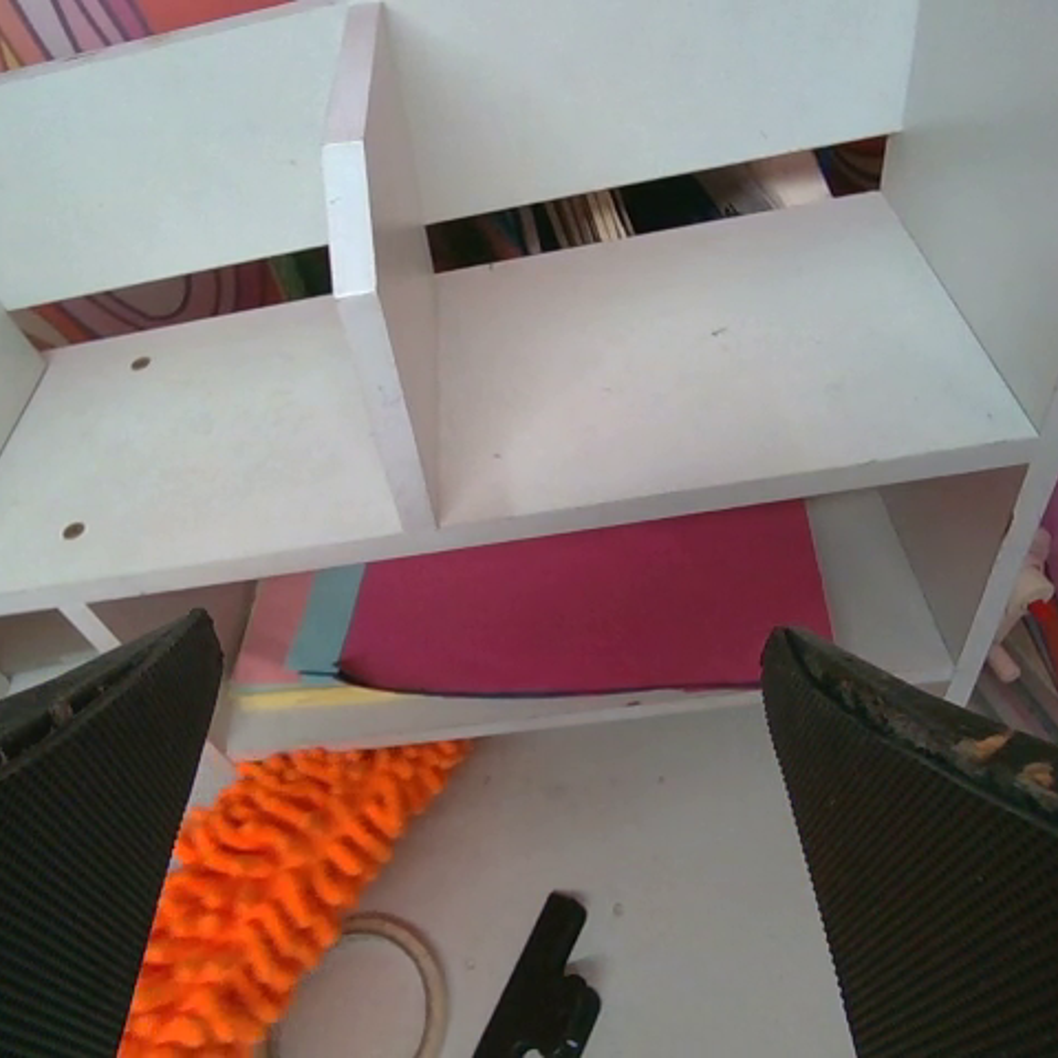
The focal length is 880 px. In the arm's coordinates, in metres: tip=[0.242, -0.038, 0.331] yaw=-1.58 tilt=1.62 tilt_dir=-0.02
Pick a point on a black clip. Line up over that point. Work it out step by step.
Black clip: at (547, 1012)
Going straight down, the gripper lands at: (558, 832)
Error right in the picture ≈ -0.040 m
Error up in the picture ≈ 0.021 m (as if seen from straight overhead; perspective puts the point's pixel below the landing spot)
Picture right, in the arm's axes = (cos(yaw), sin(yaw)) = (cos(-1.58), sin(-1.58)) = (-0.009, -1.000)
Picture up, in the arm's axes = (-sin(yaw), cos(yaw)) = (1.000, -0.009)
Move = error right × picture right + error up × picture up = -0.040 × (-0.009, -1.000) + 0.021 × (1.000, -0.009) = (0.021, 0.040) m
New position = tip + move = (0.242, -0.038) + (0.021, 0.040) = (0.263, 0.002) m
Distance to move = √(0.021² + 0.040²) = 0.045 m
Lined up to begin with (within 0.02 m)? 0.045 ≥ 0.02, so no
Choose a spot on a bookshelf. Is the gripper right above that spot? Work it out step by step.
Bookshelf: at (880, 358)
Going straight down, the gripper lands at: (558, 832)
Error right in the picture ≈ 0.114 m
Error up in the picture ≈ 0.150 m
Picture right, in the arm's axes = (cos(yaw), sin(yaw)) = (cos(-1.58), sin(-1.58)) = (-0.009, -1.000)
Picture up, in the arm's axes = (-sin(yaw), cos(yaw)) = (1.000, -0.009)
Move = error right × picture right + error up × picture up = 0.114 × (-0.009, -1.000) + 0.150 × (1.000, -0.009) = (0.149, -0.115) m
New position = tip + move = (0.242, -0.038) + (0.149, -0.115) = (0.391, -0.153) m
Distance to move = √(0.149² + (-0.115)²) = 0.188 m
Lined up (within 0.02 m)? 0.188 ≥ 0.02, so no
